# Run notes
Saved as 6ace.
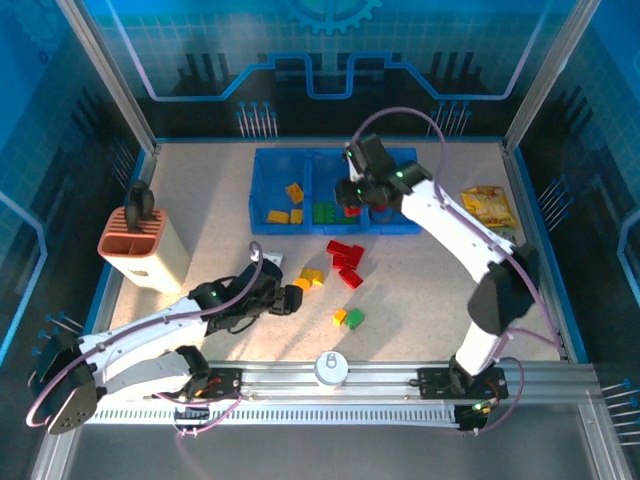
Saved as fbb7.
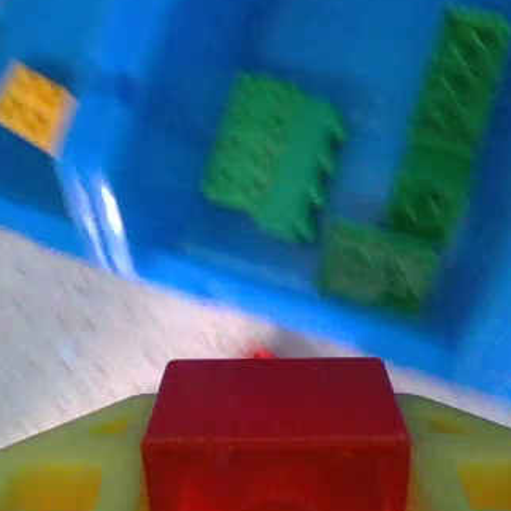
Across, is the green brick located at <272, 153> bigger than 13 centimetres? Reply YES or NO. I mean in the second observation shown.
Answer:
NO
